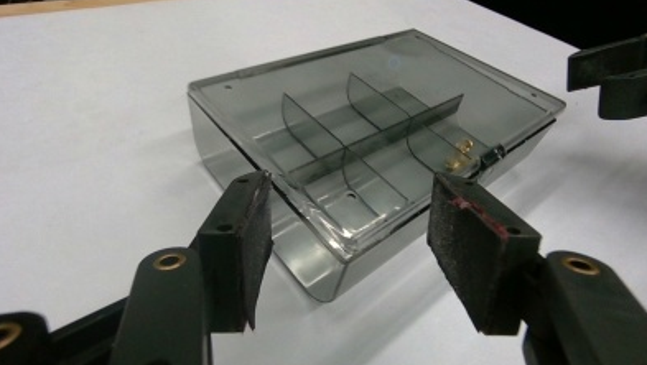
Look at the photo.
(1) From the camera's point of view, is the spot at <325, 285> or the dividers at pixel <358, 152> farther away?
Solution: dividers at pixel <358, 152>
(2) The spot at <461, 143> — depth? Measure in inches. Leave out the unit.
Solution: 10.2
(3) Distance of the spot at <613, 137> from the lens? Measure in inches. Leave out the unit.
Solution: 12.4
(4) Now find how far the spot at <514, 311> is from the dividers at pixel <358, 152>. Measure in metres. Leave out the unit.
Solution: 0.151
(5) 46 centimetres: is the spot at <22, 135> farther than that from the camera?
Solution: no
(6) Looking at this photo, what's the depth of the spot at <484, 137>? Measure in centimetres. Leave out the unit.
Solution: 26.2
